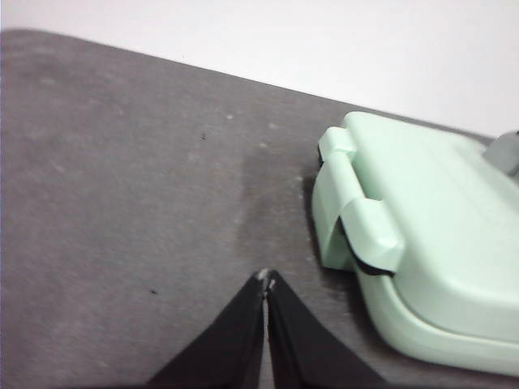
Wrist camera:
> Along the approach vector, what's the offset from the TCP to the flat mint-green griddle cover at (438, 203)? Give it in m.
0.137 m
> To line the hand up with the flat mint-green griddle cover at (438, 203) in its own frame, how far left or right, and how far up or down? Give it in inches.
Right 4.8 in / down 1.0 in
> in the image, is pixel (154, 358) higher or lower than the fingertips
Lower
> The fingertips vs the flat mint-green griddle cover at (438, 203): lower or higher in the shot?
Lower
